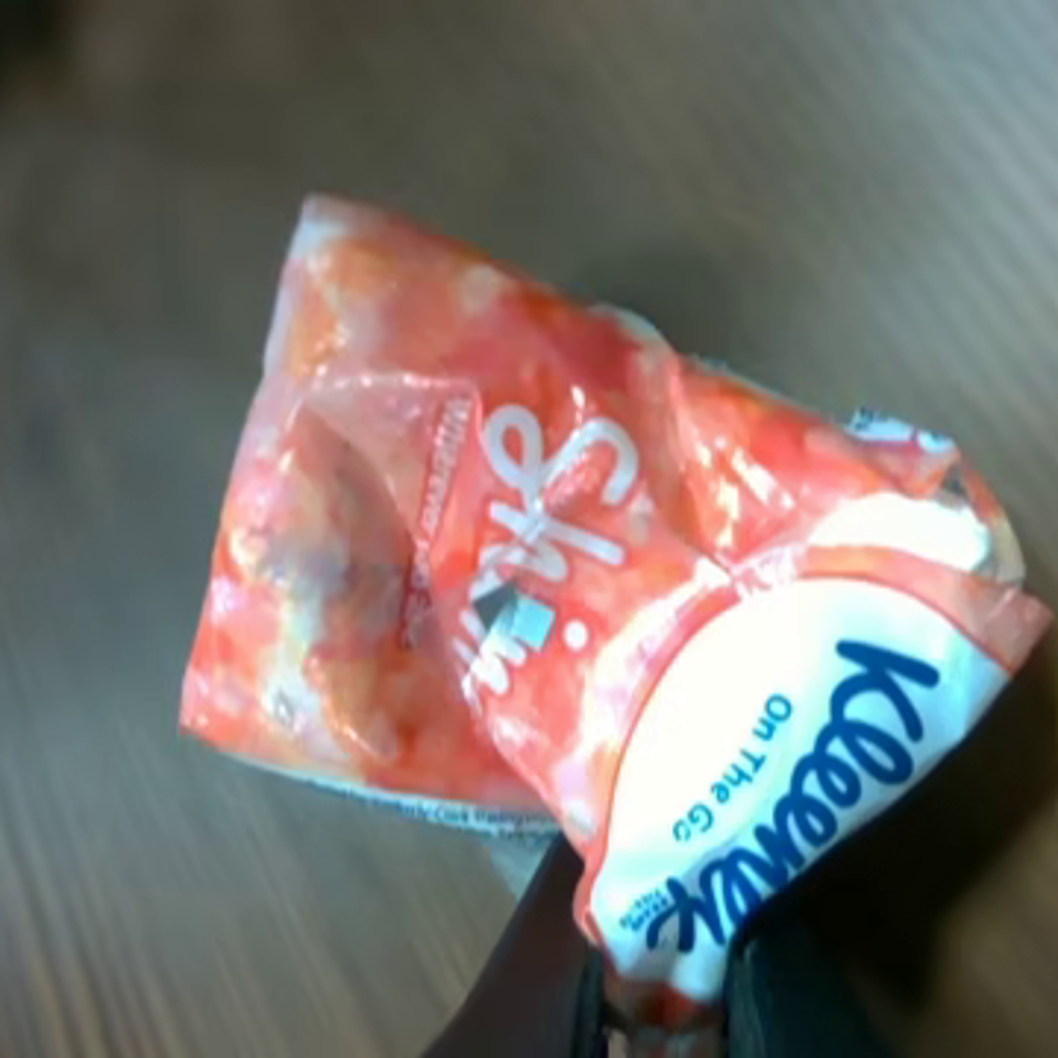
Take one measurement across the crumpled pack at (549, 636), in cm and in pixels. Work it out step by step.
True size ~ 6.3 cm
Endpoints: (225, 507), (915, 783)
Size in pixels = sqrt((915 - 225)**2 + (783 - 507)**2) = 743 px
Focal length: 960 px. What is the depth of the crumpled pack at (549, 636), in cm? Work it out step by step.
Distance = focal length * true size / size in pixels = 960 * 6.3 / 743 = 8.1 cm
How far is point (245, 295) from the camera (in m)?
0.137
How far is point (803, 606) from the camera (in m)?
0.070
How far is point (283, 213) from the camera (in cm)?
13.5
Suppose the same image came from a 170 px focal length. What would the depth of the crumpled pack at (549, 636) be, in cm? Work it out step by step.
Distance = focal length * true size / size in pixels = 170 * 6.3 / 743 = 1.4 cm
